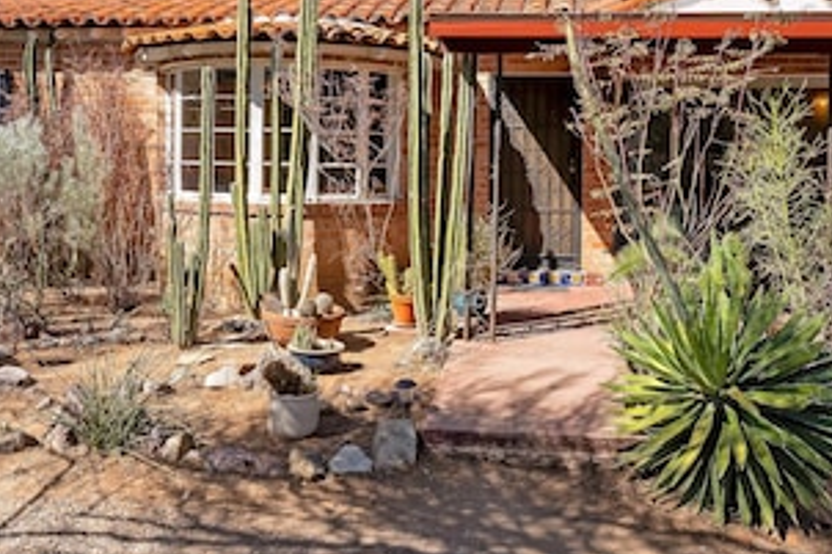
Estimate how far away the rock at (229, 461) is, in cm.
519.5
